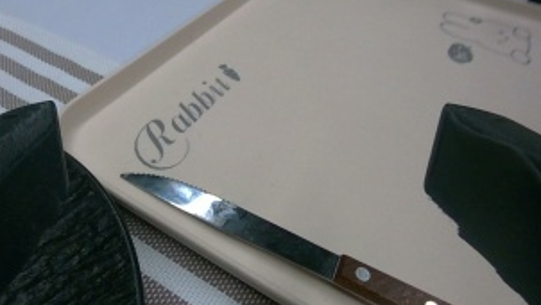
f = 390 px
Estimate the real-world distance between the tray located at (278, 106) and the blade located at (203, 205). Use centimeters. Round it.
9 cm
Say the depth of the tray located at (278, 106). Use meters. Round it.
0.24 m
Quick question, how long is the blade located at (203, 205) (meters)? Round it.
0.10 m
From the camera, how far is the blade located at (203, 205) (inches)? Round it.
7 in
